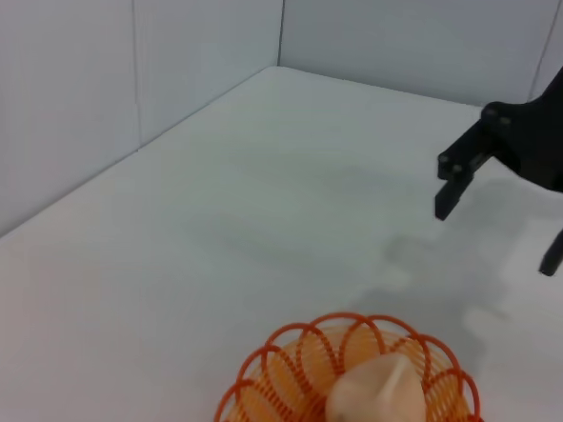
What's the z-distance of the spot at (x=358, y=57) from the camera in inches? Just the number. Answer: 35.1
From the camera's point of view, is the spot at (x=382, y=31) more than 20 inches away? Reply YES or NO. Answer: YES
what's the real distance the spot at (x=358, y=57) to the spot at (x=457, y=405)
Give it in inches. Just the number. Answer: 26.0
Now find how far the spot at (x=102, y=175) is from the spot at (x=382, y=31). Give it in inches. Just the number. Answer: 19.1
